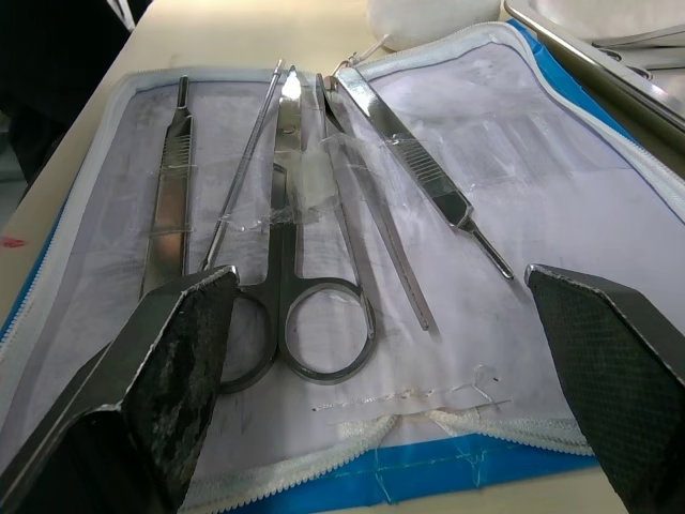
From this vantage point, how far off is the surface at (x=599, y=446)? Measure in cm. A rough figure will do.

7 cm.

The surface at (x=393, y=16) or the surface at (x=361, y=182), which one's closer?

The surface at (x=361, y=182).

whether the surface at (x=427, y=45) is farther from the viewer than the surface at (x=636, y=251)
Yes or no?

Yes.

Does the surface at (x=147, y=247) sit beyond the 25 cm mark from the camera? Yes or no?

No.

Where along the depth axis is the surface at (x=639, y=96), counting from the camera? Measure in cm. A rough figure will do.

15 cm.

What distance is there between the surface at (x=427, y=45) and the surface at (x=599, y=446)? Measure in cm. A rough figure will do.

16 cm.

